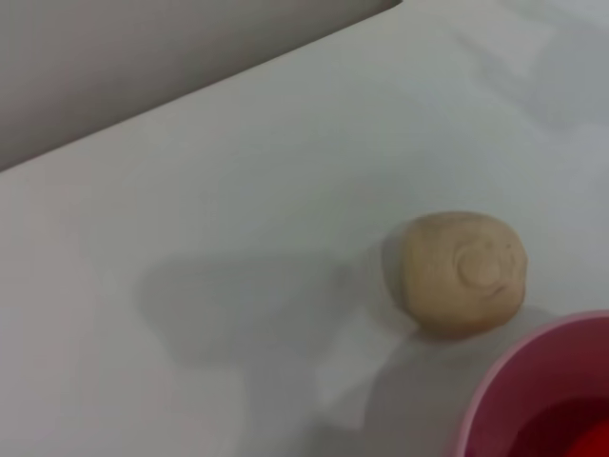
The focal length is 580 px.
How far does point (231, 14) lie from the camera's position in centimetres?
34.4

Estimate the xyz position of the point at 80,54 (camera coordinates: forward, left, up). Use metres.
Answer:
(0.308, 0.114, 0.093)

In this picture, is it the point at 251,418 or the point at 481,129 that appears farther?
the point at 481,129

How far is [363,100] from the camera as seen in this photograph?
0.337 metres

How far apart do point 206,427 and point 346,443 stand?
0.059m

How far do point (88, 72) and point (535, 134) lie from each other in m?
0.249

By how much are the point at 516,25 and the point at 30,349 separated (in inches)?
13.20

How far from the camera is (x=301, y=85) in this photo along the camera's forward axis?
34.2cm

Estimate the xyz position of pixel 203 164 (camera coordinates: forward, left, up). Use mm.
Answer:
(312, 51, 36)

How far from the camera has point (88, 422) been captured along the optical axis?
0.804ft

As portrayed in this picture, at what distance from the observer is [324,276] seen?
281mm

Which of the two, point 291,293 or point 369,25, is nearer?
point 291,293

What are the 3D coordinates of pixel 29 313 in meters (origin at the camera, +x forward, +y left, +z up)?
(0.268, 0.123, -0.038)

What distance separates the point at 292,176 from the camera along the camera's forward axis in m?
0.309

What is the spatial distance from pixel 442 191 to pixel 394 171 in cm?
2.7

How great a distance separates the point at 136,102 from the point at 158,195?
8.7 cm

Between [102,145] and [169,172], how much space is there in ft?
0.136

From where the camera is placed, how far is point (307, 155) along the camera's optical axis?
31.6 centimetres

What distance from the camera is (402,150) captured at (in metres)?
0.320

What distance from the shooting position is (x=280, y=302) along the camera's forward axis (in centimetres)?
27.3

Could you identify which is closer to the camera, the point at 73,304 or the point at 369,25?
the point at 73,304
